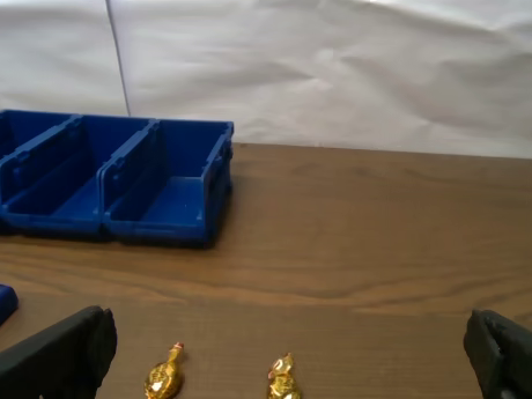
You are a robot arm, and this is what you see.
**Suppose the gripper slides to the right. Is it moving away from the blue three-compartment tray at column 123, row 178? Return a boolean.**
True

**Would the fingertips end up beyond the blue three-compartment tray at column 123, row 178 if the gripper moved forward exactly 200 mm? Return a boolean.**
False

